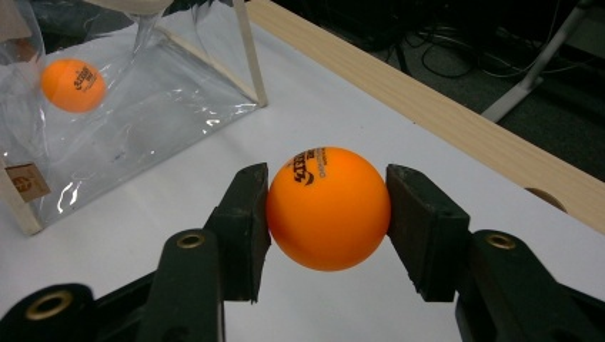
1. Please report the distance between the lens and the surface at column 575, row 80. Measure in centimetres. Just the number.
142.5
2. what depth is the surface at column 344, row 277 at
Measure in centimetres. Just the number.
23.7
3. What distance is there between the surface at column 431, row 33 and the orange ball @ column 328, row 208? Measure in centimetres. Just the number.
191.8
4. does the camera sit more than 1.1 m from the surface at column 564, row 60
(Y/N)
Y.
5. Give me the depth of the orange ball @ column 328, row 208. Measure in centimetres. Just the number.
8.0
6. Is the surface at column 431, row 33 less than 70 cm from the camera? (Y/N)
N.
